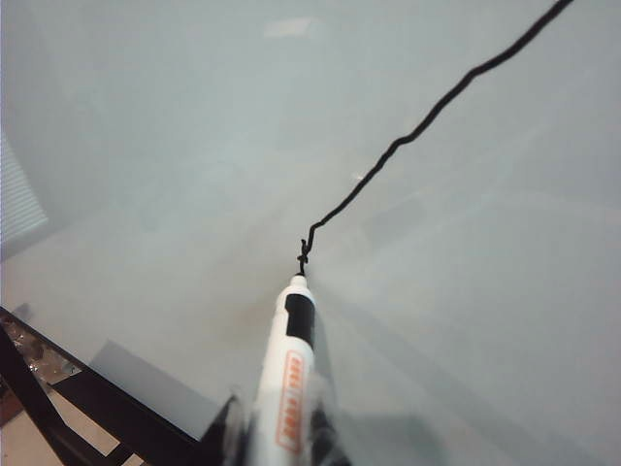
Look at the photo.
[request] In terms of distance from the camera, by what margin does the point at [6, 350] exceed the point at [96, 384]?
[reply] Close to 308 mm.
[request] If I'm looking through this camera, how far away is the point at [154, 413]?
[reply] 432 mm or so.
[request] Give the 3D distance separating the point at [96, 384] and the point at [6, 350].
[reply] The distance is about 442 mm.
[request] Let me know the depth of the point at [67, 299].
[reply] I'd say 443 mm.
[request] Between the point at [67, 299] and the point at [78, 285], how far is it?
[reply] Around 44 mm.
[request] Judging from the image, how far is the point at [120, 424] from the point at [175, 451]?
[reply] approx 70 mm
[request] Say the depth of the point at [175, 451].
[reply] Maybe 398 mm.
